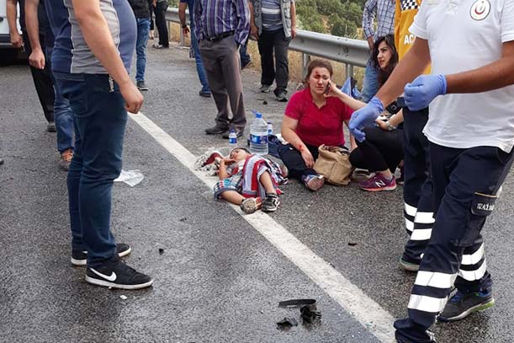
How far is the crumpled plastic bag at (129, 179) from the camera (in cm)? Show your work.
Endpoints: (114, 180), (143, 180)
Actual size ~ 24.3 cm
Size in the image = 143 - 114 = 29 px
Focal length ~ 660 px
Distance = focal length * actual size / size in the image = 660 * 24.3 / 29 = 553.0 cm
